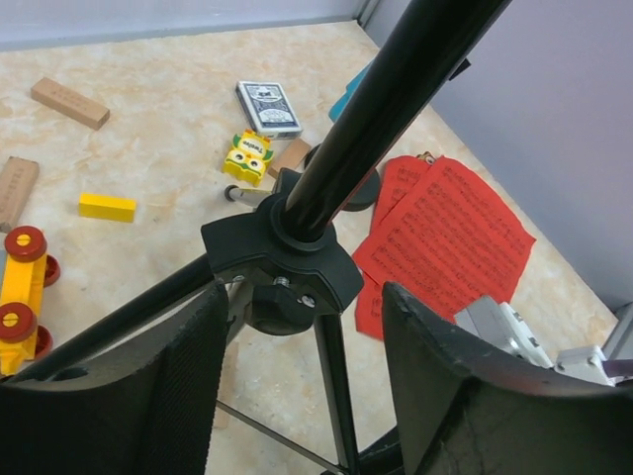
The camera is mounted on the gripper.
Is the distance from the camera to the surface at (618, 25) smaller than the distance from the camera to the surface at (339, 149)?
nope
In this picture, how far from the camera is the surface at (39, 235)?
32.4 cm
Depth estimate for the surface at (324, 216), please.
16.1 cm
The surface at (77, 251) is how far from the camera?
39.0 cm
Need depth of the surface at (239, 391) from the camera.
38.8 cm
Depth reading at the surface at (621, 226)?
69.1 cm
